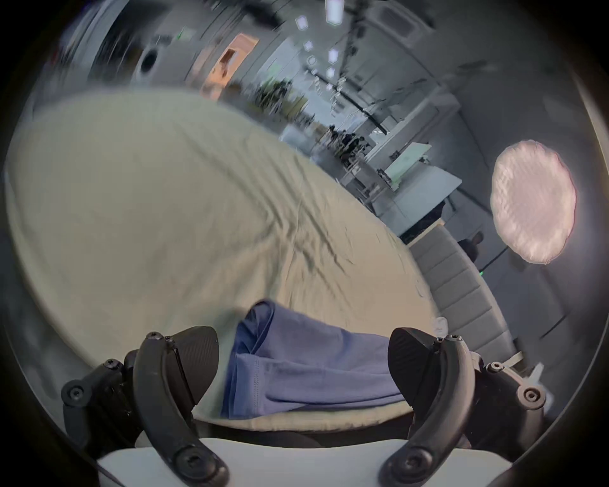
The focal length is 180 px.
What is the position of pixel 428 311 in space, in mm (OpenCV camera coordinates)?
(644, 348, 758)

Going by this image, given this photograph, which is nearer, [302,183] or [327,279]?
[327,279]

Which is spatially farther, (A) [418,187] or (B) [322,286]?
(A) [418,187]

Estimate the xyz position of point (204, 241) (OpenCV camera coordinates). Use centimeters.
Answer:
(-12.4, -0.4, 20.3)

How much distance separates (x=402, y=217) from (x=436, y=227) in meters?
2.08

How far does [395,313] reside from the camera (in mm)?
453

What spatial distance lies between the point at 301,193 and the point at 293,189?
27 millimetres

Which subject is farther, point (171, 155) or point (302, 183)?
point (302, 183)

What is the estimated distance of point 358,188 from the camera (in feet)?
14.94

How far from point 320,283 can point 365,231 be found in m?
0.46

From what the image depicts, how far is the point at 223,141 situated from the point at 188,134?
0.311 feet

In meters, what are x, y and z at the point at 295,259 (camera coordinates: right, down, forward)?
(-0.015, 0.026, 0.297)

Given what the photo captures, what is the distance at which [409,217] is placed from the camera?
113.53 inches

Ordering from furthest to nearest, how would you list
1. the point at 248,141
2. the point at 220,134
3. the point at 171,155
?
the point at 248,141 > the point at 220,134 > the point at 171,155

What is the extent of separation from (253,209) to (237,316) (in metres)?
0.19

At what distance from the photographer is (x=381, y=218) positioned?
12.028 feet

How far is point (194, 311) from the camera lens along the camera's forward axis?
0.15 meters

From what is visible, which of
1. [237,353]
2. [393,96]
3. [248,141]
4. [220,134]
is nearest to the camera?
[237,353]

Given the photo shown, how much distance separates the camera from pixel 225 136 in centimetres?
40.7

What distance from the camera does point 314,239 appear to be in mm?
377

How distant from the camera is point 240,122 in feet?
1.84

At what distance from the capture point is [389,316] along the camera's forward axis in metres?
0.41

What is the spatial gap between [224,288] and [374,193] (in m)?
4.32
